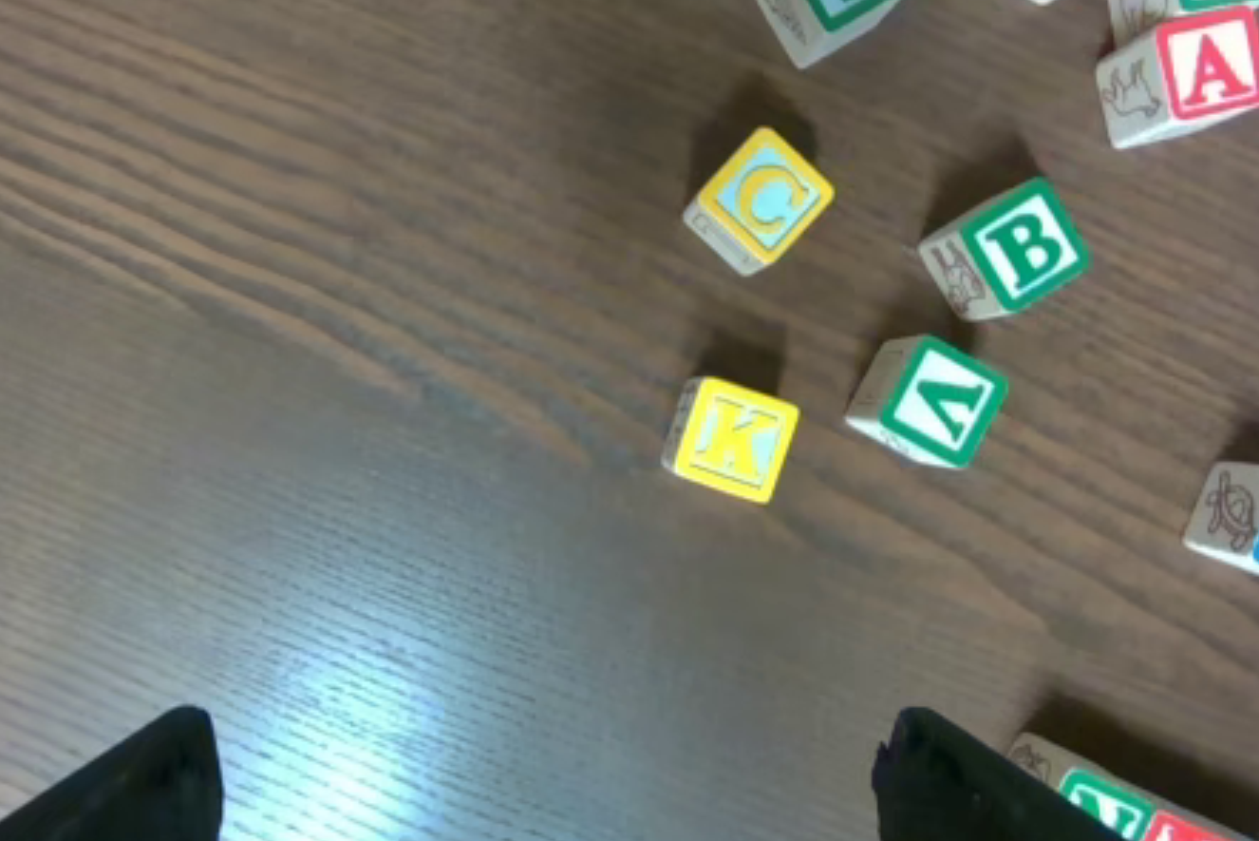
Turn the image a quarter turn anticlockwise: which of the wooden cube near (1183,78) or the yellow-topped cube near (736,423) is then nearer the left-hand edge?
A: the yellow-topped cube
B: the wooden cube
B: the wooden cube
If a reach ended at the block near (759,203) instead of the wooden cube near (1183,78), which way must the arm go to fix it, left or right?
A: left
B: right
B: right
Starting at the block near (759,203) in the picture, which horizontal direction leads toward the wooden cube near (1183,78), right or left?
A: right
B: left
A: right
